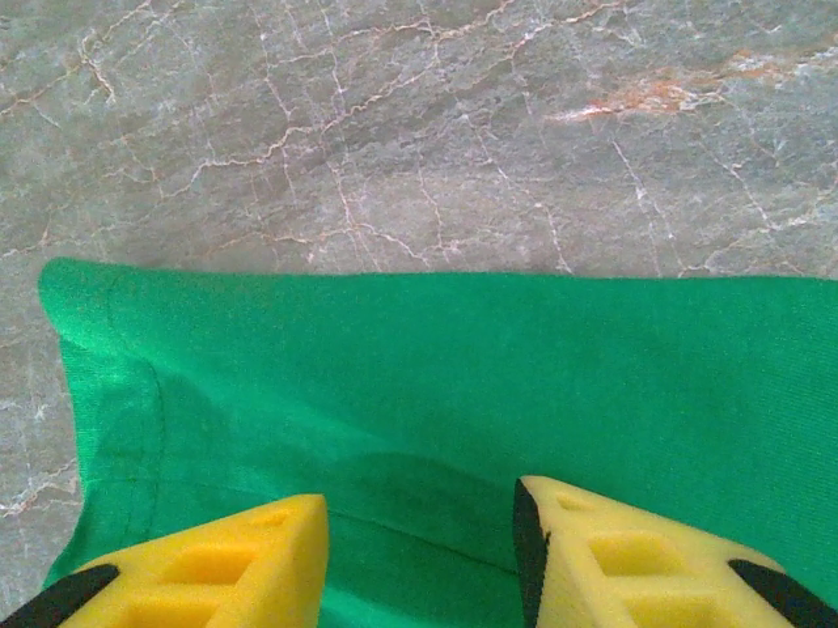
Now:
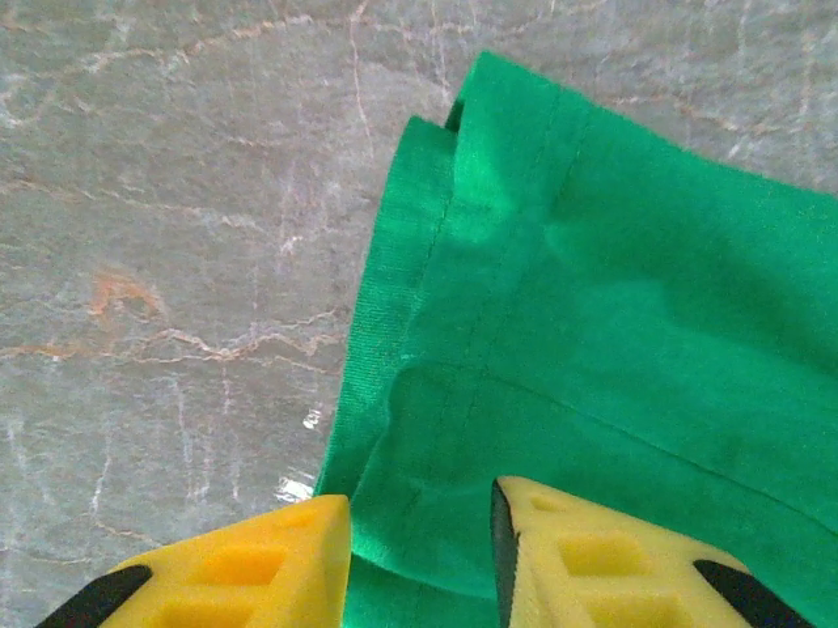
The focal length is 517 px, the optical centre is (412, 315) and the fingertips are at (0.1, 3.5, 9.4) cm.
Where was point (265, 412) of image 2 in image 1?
[53, 548]
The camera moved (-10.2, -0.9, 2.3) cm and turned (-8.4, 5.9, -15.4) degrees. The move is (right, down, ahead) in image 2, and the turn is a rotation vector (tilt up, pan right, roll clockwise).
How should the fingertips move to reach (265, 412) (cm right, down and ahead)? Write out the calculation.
Same point in image 1: (53, 548)
Lens distortion: small
With the camera's turn undone = (53, 548) rotated by (8.4, -5.9, 15.4) degrees = (-57, 366)
Parallax in x = -57 - 265 = -322 px
Pixels from centre = -57 - 412 = -469 px
Depth = (focal length * move right - pixels from centre * move ahead) / parallax = (517 * (-10.2) - (-469) * 2.3) / (-322) = (-5273.4 - (-1078.7)) / (-322) = -4194.7 / (-322) = 13.0 cm
Right of the camera = (x - centre x) * depth / focal length = (265 - 412) * 13.0 / 517 = -3.7 cm
Down from the camera = (y - centre y) * depth / focal length = (412 - 315) * 13.0 / 517 = 2.4 cm
Offset = (right, down, depth) - fingertips = (-3.7, 2.4, 13.0) - (0.1, 3.5, 9.4) = (-3.8, -1.1, 3.6) cm
Between the fingers? no
